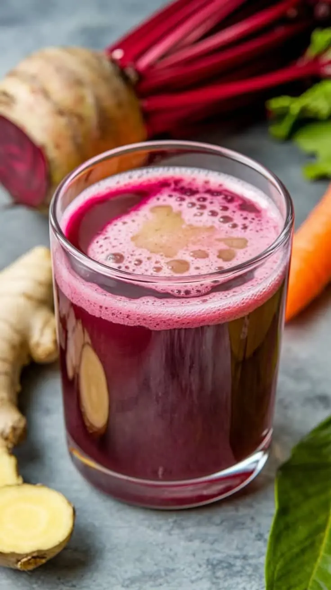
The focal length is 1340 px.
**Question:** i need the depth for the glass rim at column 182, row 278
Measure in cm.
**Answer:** 37.3 cm.

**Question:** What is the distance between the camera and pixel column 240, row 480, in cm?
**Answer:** 44.2 cm.

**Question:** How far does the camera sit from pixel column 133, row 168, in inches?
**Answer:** 17.3 in.

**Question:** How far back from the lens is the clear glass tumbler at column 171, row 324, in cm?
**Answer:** 38.5 cm.

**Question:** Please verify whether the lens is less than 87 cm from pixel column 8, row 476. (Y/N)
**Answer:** Y.

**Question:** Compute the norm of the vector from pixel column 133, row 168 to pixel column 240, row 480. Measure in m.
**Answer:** 0.108 m.

